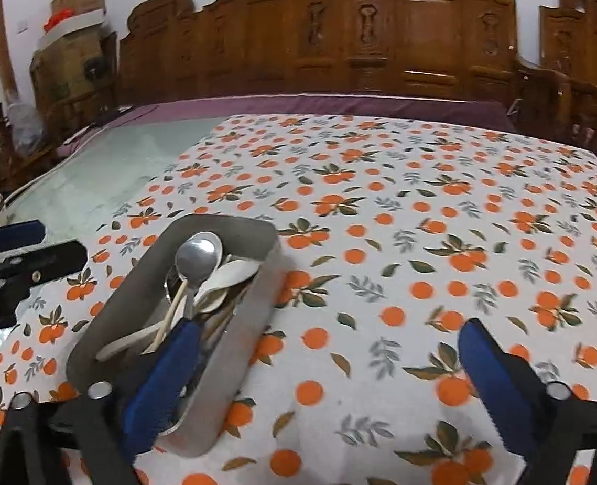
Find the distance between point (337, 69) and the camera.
Estimated at 46.2 in.
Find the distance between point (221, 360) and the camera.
Estimated at 7.9 in.
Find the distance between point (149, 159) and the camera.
Estimated at 24.4 in.
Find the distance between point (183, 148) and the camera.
Estimated at 24.7 in.
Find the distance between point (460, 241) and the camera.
Estimated at 12.5 in.
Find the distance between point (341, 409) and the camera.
Estimated at 8.1 in.
